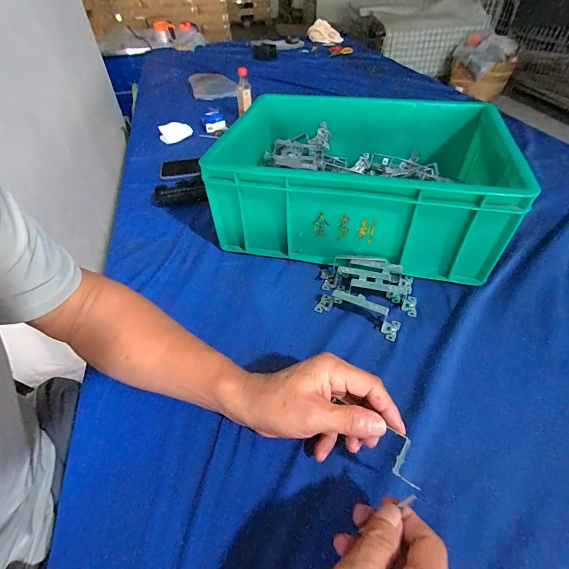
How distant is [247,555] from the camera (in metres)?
0.287

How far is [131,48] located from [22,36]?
0.813 meters

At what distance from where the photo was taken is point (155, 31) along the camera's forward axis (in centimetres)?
160.6

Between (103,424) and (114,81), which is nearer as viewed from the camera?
(103,424)

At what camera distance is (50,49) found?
1013 mm

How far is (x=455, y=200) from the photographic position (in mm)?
387

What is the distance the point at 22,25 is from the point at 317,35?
1.187m

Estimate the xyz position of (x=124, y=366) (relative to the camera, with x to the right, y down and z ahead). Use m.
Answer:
(-0.164, 0.084, 0.340)

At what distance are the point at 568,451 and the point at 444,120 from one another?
52.4 centimetres

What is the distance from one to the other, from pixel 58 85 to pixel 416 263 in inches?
47.36

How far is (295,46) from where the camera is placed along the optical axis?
1.446 m

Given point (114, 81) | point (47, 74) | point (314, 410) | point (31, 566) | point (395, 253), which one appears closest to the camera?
point (314, 410)

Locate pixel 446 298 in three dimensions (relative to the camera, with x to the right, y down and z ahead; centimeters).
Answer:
(21.5, 1.9, 44.2)

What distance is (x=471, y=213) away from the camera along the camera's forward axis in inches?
15.33

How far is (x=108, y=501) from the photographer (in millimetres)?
314

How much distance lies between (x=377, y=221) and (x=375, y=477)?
29.5cm

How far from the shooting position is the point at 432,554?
204mm

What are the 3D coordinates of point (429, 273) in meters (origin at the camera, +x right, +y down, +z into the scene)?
(0.203, -0.016, 0.466)

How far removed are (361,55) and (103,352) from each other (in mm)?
1495

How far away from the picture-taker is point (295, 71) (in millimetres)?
1349

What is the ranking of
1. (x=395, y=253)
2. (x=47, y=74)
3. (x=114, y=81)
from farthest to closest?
(x=114, y=81) → (x=47, y=74) → (x=395, y=253)

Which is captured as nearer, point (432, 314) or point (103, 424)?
point (103, 424)
